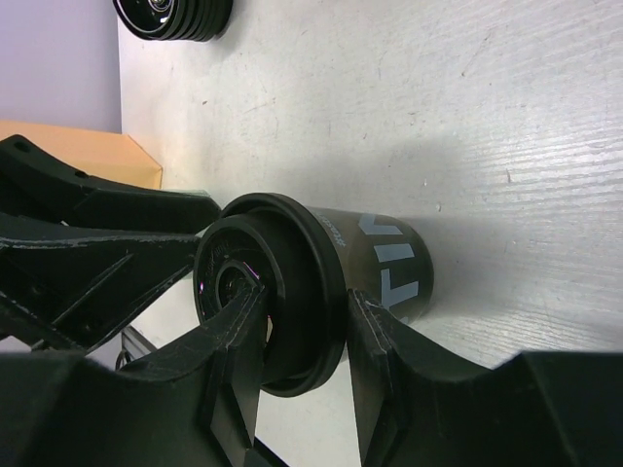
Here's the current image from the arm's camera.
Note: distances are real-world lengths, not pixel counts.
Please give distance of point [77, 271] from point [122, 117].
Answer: Roughly 66.6 cm.
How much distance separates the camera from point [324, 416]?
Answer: Roughly 28.9 cm.
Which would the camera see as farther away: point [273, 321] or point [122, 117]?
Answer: Point [122, 117].
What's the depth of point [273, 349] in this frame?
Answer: Roughly 13.5 cm.
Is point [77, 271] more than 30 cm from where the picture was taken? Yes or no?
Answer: No.
